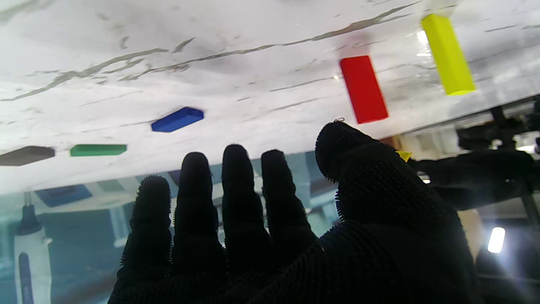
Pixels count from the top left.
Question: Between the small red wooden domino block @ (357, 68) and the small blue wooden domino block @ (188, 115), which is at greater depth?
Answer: the small blue wooden domino block

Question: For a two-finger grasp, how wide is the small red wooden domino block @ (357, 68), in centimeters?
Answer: 2.0 cm

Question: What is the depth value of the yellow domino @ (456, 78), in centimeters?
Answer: 11.8 cm

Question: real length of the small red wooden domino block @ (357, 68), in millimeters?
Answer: 44 mm

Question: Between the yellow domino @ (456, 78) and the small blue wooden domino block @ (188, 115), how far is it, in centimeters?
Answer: 16.6 cm

